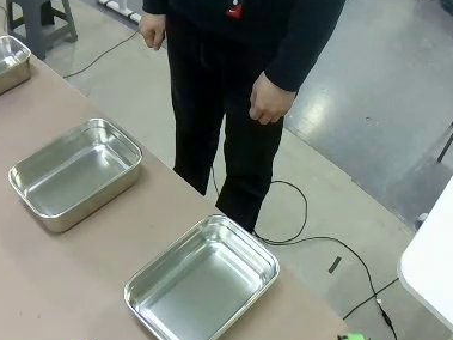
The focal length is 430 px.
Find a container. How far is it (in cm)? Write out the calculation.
Pixel: (199, 287)
Edge pixels: (151, 331), (251, 236)
Span in pixels = √((251 − 151)² + (331 − 236)²) = 138 px
Actual span ≈ 18.3 cm
Depth = focal length × actual span ÷ span in pixels = 430 × 18.3 ÷ 138 = 57.0 cm
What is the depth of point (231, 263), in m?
0.610
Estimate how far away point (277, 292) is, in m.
0.595
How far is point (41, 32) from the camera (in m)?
2.132
